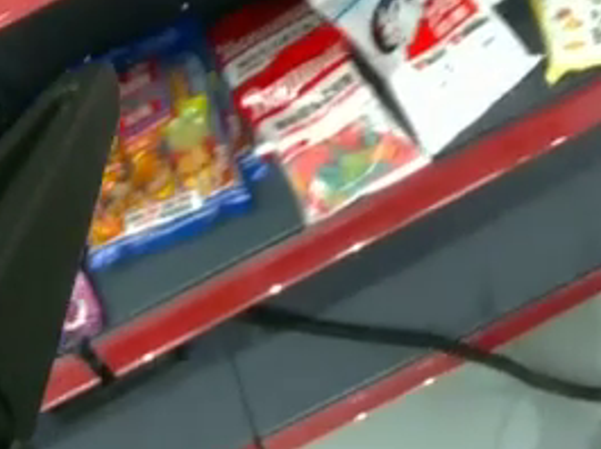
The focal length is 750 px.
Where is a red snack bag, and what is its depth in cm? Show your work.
Location: (327, 132)
Endpoints: (256, 133), (359, 71)
Apparent size = √((359 − 256)² + (133 − 71)²) = 120 px
Physical size ≈ 11.3 cm
Distance from the camera = focal length × physical size ÷ apparent size = 750 × 11.3 ÷ 120 = 70.6 cm
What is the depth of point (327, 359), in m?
1.027
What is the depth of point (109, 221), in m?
0.700
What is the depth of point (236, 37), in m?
0.799
